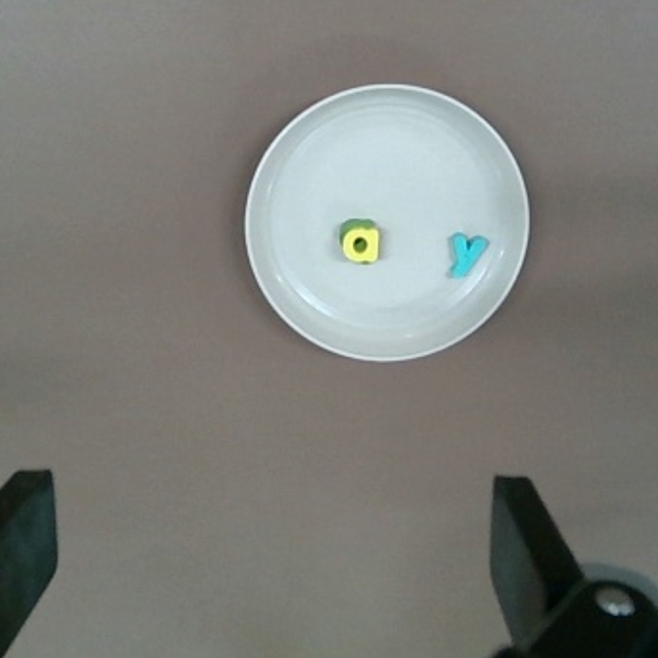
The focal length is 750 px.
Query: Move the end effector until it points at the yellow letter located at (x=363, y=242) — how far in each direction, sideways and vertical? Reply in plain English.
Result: Just 3.9 cm to the right and 0.2 cm up.
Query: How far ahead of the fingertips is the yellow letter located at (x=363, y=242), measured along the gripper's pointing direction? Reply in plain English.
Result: Still 37.1 cm.
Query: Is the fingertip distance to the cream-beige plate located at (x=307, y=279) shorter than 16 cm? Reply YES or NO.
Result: NO
